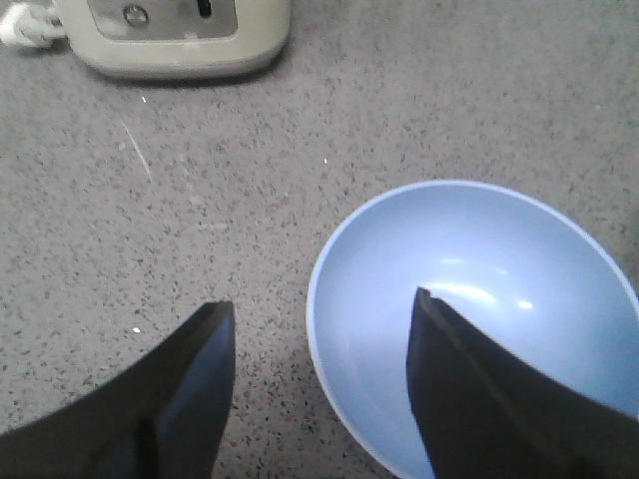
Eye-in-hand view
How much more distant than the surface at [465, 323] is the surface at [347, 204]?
around 18.9 cm
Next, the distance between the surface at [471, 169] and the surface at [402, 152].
around 4.4 cm
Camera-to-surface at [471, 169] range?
around 30.6 cm
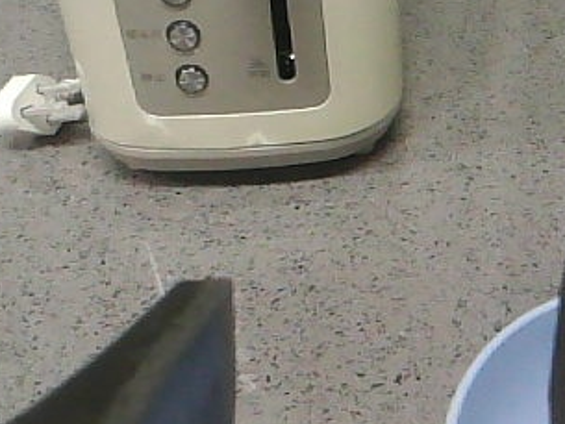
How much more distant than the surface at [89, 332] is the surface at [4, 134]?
around 9.3 cm
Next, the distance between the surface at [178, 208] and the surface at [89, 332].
around 7.6 cm
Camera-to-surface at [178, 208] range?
around 42.4 cm
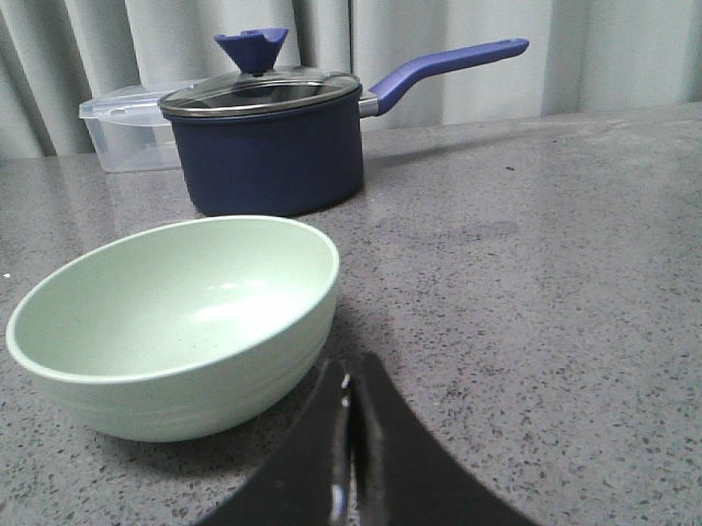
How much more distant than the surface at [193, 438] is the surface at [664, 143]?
around 31.5 cm
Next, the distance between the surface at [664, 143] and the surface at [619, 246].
around 24.2 cm
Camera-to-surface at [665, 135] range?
around 54.3 cm
